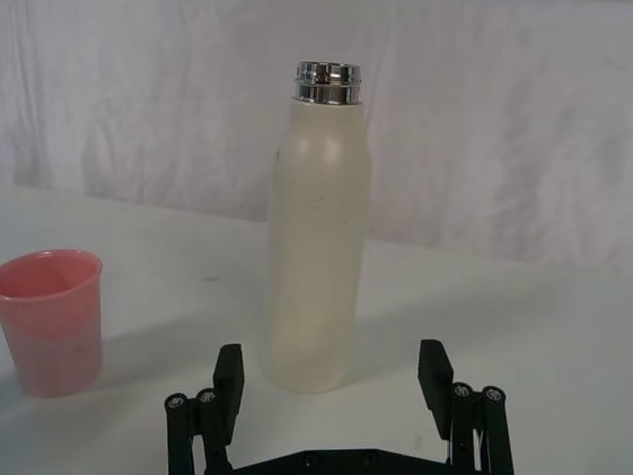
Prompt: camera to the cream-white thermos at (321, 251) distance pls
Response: 0.279 m, roughly.

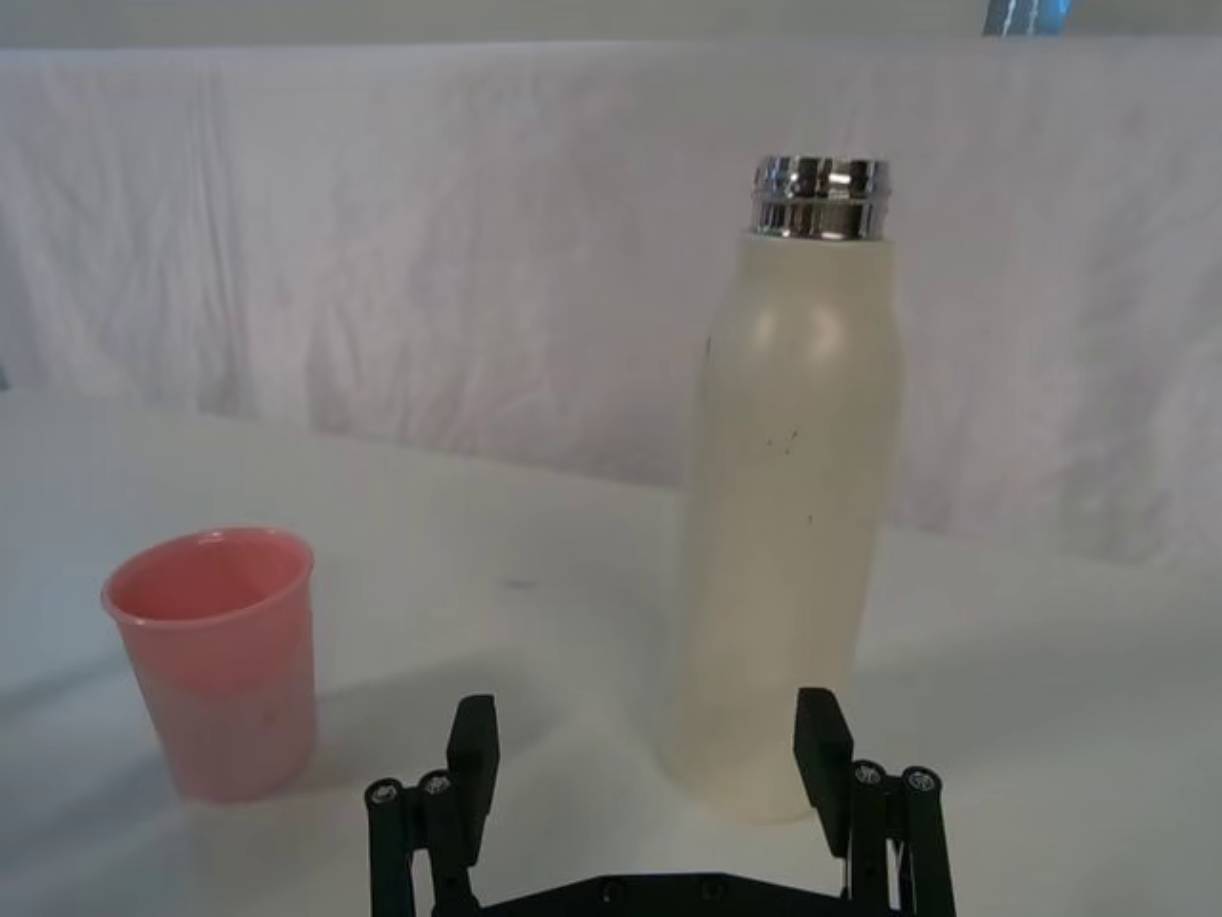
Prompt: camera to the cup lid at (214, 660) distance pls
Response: 0.244 m, roughly.

